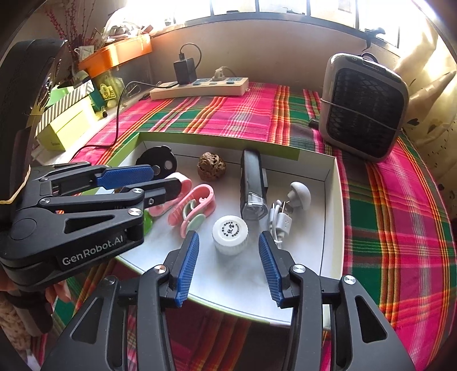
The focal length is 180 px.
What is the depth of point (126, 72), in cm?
40.4
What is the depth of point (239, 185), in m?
0.179
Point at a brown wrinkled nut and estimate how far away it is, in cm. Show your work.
Position in the image: (211, 166)
Edges: (197, 164), (225, 172)
Apparent span = √((225 − 197)² + (172 − 164)²) = 29 px
Real span ≈ 2.8 cm
Depth = focal length × real span ÷ apparent span = 180 × 2.8 ÷ 29 = 17.4 cm
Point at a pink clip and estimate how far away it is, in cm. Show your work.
Position in the image: (202, 193)
Edges: (179, 222), (213, 190)
Apparent span = √((213 − 179)² + (222 − 190)²) = 47 px
Real span ≈ 4.1 cm
Depth = focal length × real span ÷ apparent span = 180 × 4.1 ÷ 47 = 15.7 cm
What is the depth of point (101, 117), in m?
0.412
